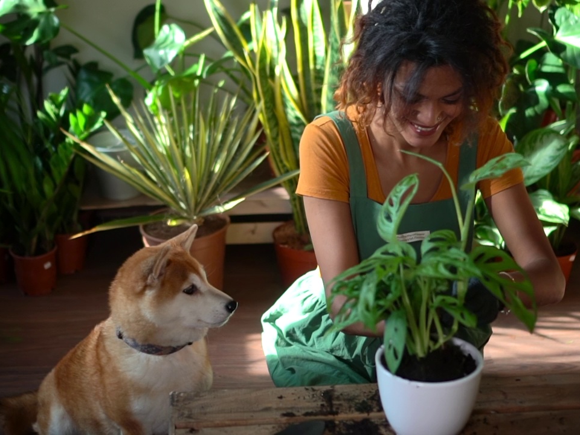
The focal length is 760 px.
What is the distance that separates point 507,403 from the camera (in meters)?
1.10

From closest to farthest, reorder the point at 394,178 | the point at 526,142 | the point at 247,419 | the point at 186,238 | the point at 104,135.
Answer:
the point at 247,419
the point at 394,178
the point at 186,238
the point at 526,142
the point at 104,135

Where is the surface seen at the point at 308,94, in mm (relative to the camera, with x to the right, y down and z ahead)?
(62, -412, 2532)

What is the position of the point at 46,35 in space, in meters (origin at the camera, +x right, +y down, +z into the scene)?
(-0.81, -0.60, 2.54)

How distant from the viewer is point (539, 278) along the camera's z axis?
131cm

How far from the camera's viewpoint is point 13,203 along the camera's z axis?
2633 mm

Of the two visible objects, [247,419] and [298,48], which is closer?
[247,419]

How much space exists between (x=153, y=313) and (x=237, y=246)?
1.62m

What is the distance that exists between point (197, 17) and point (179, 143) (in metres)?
0.70

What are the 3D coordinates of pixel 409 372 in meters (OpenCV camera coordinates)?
(0.15, 0.19, 0.95)

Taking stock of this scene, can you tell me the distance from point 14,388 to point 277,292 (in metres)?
0.95

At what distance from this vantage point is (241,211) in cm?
281

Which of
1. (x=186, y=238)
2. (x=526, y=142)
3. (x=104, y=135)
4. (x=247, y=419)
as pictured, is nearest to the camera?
(x=247, y=419)

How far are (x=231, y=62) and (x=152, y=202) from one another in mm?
655

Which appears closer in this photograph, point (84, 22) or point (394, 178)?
point (394, 178)

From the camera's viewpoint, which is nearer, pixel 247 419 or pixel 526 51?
pixel 247 419

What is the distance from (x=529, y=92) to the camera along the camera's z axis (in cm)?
253

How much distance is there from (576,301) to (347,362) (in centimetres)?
148

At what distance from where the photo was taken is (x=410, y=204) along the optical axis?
4.75 ft

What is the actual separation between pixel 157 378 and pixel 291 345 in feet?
1.00

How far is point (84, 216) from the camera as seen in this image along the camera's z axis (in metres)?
2.98

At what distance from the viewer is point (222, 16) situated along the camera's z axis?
2504 mm

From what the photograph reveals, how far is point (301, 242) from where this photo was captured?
270 centimetres
